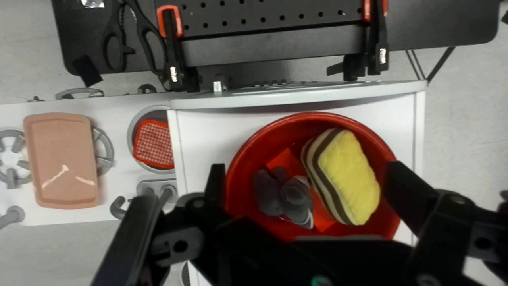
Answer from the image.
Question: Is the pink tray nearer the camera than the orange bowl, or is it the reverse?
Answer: The orange bowl

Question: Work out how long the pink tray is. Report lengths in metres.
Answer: 0.23 m

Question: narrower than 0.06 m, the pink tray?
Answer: No

